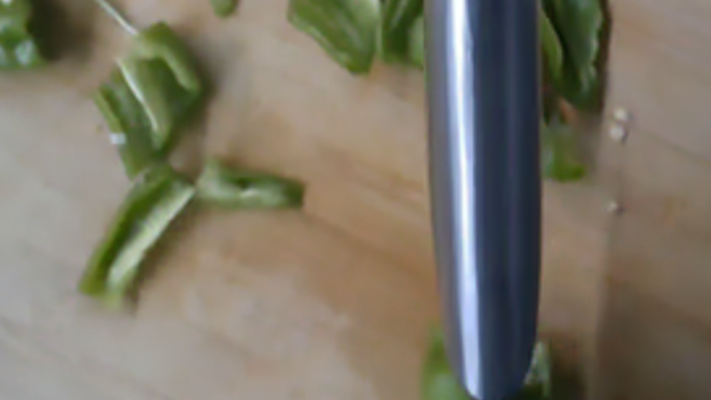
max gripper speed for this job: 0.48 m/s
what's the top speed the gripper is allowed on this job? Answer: 0.48 m/s
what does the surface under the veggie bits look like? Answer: it's light tan with a faint wood grain.
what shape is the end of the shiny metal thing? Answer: it tapers to a rounded tip.
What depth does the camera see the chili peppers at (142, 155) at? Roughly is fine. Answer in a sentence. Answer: It's about 13 inches away.
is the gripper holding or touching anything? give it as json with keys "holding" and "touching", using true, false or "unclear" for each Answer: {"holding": "unclear", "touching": "unclear"}
